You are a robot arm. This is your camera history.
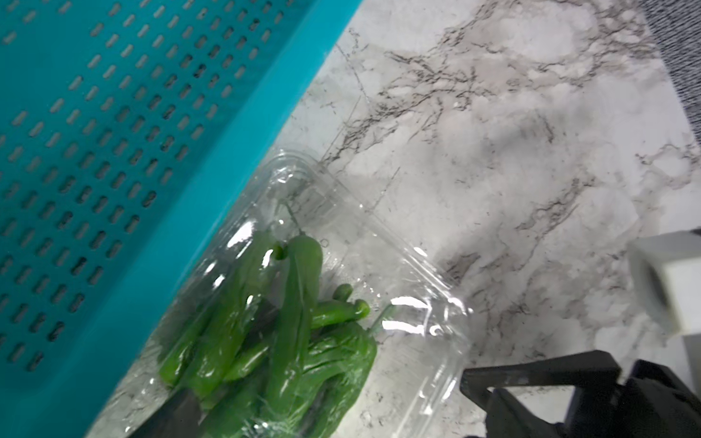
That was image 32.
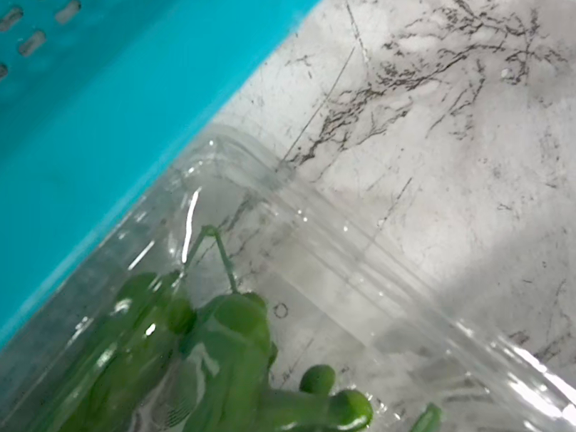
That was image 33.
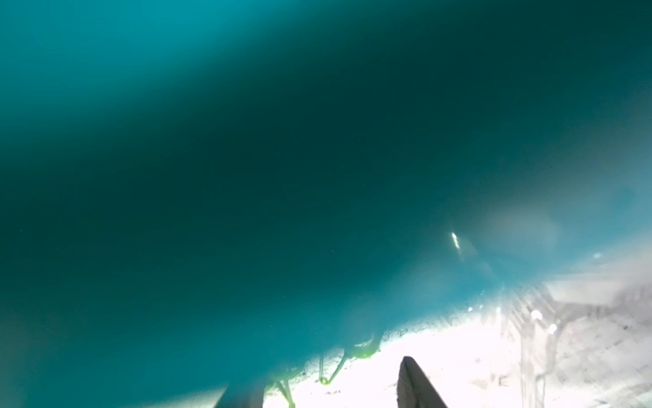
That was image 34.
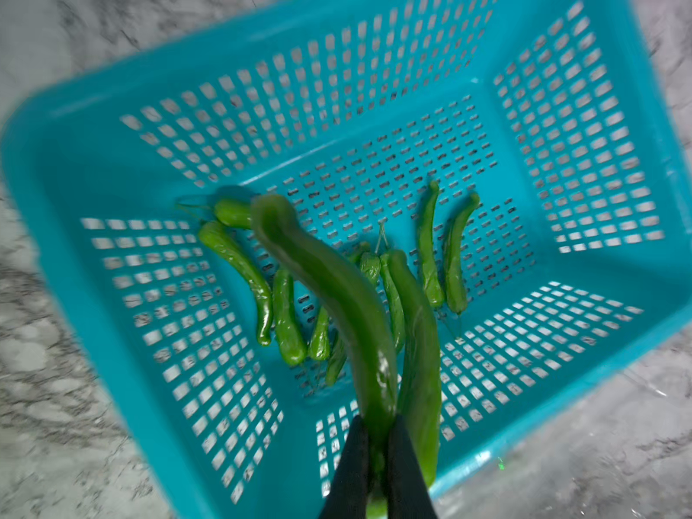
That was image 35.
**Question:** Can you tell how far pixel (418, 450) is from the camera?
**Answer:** 9.6cm.

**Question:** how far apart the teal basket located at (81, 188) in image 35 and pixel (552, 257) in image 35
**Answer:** 35.4cm.

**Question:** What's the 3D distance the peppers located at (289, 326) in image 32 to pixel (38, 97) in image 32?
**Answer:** 16.8cm.

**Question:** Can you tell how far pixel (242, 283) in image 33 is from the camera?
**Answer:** 15.8cm.

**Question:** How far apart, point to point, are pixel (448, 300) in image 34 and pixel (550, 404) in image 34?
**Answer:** 17.6cm.

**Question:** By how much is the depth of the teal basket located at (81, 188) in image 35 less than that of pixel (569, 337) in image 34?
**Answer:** 4.5cm.

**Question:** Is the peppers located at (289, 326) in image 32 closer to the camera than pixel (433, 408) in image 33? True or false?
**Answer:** True.

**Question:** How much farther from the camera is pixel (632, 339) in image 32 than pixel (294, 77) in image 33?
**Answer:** 11.4cm.

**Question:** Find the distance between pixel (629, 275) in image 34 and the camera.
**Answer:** 18.0cm.

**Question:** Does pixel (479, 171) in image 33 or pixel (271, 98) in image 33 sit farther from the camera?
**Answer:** Pixel (479, 171) in image 33.

